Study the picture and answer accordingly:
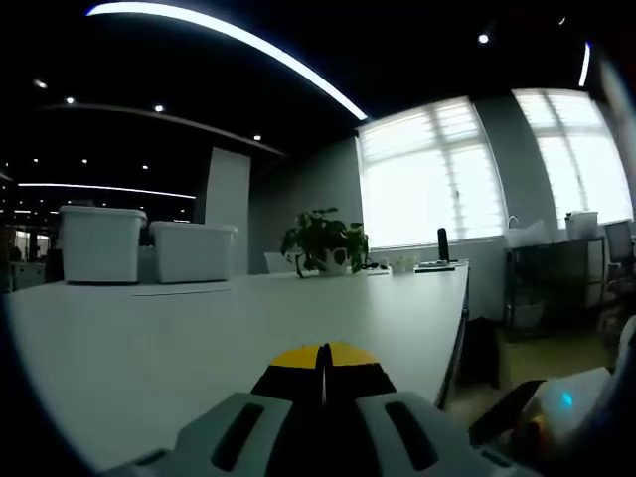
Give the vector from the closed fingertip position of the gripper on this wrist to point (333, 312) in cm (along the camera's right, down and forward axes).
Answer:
(1.6, 5.6, 17.9)

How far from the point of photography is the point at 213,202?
2661 millimetres

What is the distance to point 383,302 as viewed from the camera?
341mm

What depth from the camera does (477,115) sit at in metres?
1.655

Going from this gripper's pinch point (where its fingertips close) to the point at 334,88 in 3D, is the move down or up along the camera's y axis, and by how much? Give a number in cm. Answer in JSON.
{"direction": "up", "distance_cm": 166.9}

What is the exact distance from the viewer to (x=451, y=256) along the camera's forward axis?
6.035 ft

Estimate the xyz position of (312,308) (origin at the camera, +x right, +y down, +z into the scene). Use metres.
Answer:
(-0.020, 0.111, 0.337)

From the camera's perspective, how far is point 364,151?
8.539 feet

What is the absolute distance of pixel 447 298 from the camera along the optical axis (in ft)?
0.988

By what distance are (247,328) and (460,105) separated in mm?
2984

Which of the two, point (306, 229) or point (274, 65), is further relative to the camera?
point (274, 65)

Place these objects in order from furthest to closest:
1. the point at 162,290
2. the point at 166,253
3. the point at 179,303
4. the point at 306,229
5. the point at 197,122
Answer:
1. the point at 197,122
2. the point at 306,229
3. the point at 166,253
4. the point at 162,290
5. the point at 179,303

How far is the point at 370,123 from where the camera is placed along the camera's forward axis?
2.544m

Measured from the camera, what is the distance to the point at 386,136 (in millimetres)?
2413

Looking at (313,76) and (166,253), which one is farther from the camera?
(313,76)

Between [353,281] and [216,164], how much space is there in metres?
2.965

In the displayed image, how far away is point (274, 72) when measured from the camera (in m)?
1.948

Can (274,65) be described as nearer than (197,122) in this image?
Yes

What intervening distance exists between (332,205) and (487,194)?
6.469 feet

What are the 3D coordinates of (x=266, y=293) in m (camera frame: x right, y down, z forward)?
(-0.150, 0.136, 0.523)

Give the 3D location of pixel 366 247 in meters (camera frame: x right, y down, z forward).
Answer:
(0.194, 0.029, 0.960)

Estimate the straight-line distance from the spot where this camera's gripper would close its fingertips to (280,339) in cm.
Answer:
9.6

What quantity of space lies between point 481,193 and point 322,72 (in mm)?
2285

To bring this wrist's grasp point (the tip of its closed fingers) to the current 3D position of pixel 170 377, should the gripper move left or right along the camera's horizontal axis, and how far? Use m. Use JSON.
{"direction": "left", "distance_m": 0.103}

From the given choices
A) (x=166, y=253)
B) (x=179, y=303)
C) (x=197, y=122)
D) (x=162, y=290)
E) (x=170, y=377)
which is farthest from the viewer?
(x=197, y=122)

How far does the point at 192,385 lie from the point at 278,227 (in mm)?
3408

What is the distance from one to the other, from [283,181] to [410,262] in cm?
300.6
